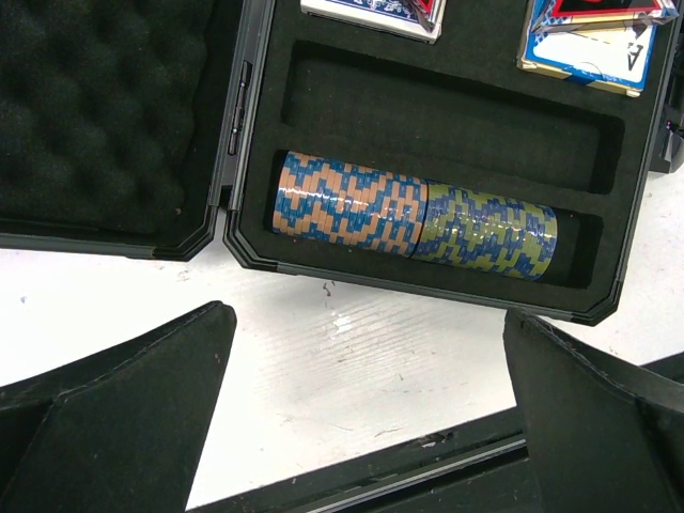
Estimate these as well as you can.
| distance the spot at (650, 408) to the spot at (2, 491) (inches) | 3.6 |
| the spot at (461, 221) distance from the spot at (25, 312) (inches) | 9.5 |
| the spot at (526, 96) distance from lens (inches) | 8.8 |
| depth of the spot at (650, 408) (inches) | 2.6 |
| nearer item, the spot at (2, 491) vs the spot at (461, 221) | spot at (2, 491) |
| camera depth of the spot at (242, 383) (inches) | 11.0 |
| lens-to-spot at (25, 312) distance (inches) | 10.6 |
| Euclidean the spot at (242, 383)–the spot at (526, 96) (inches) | 8.8 |
